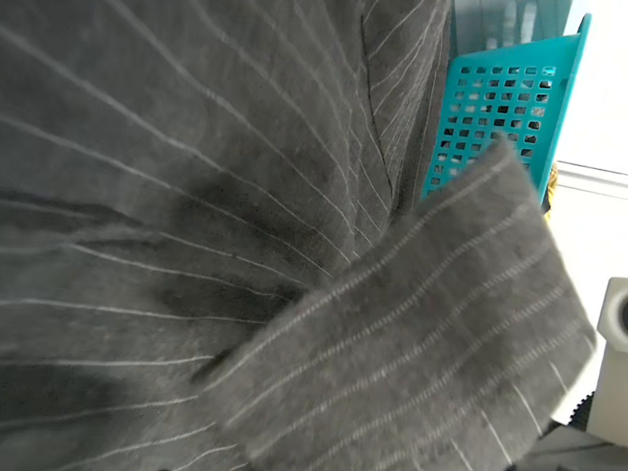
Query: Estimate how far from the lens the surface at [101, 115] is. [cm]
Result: 7.2
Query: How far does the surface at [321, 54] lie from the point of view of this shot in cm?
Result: 11.6
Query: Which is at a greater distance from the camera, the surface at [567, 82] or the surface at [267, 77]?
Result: surface at [567, 82]
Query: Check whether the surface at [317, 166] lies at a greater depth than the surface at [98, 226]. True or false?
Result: True.
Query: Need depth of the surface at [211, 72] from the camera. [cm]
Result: 8.5
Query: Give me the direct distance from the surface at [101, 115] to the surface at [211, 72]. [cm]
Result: 2.3
